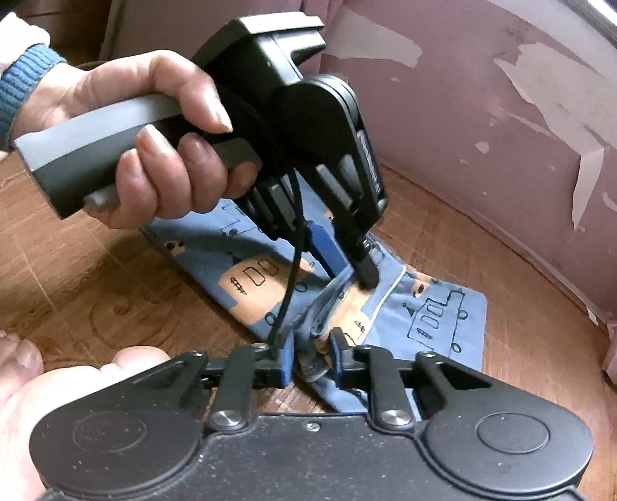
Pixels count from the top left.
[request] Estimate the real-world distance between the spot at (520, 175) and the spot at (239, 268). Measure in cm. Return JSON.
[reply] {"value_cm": 55.6}
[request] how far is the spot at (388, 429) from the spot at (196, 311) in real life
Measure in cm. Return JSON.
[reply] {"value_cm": 18.3}
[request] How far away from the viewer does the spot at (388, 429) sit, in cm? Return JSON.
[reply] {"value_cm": 5.2}
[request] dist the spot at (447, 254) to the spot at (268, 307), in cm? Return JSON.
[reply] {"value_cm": 26.0}
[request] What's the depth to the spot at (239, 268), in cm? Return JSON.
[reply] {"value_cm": 23.3}
